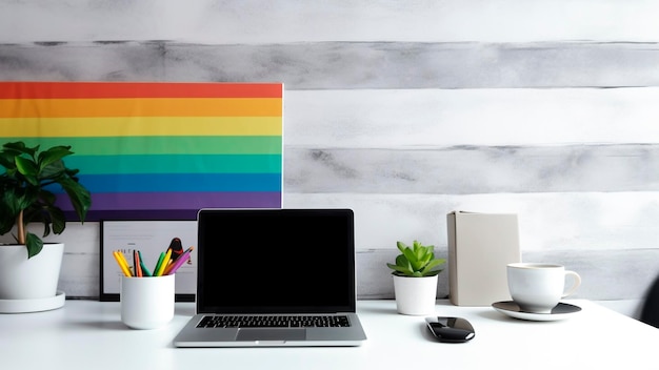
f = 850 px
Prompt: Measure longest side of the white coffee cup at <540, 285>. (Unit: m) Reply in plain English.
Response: I'd guess 0.13 m.

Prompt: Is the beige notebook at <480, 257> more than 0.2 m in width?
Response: no

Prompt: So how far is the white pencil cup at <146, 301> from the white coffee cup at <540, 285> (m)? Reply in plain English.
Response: 0.72 m or so.

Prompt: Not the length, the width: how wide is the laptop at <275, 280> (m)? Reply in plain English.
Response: Roughly 0.30 m.

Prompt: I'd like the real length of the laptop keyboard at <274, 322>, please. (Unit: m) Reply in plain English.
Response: It's about 0.28 m long.

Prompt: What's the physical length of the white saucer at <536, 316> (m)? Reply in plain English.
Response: I'd say 0.17 m.

